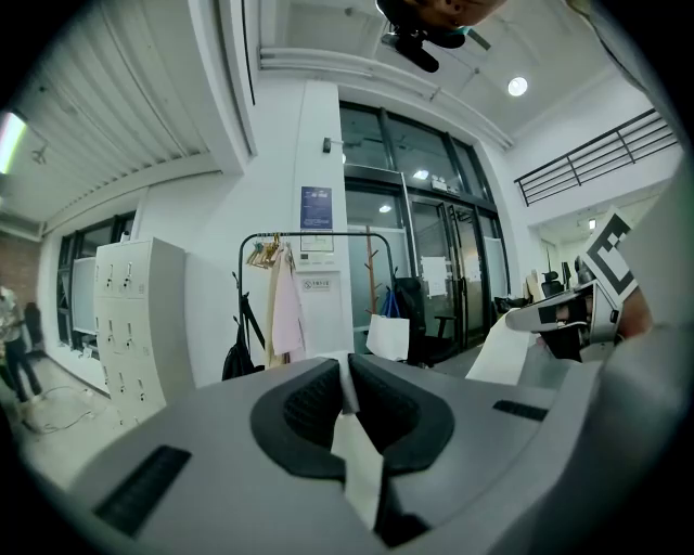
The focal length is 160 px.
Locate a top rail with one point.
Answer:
(313, 233)

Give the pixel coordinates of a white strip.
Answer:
[358,465]

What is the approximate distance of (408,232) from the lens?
2.139 metres

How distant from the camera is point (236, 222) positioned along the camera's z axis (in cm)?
134.6

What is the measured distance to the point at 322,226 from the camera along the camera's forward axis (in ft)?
4.961

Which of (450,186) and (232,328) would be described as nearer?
(232,328)

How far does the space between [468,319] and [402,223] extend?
1905 mm

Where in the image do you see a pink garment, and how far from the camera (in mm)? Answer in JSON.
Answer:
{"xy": [287, 313], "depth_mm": 782}

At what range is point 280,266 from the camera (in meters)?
0.801

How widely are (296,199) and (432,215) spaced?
203.6 centimetres

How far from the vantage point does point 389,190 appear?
2.200 metres

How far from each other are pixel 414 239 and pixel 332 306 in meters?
1.439

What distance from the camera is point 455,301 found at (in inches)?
88.11

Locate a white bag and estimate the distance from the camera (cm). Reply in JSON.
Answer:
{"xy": [387, 335], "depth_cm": 103.3}

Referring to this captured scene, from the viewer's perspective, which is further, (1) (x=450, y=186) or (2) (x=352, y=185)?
(1) (x=450, y=186)

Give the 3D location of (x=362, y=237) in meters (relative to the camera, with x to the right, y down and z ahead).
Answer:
(0.202, -0.459, 2.013)

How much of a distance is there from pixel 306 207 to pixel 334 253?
0.525 m

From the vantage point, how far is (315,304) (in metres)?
1.462

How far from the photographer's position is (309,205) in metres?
1.505

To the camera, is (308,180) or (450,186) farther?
(450,186)

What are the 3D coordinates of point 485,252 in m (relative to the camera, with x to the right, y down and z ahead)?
(2.529, -0.413, 2.463)
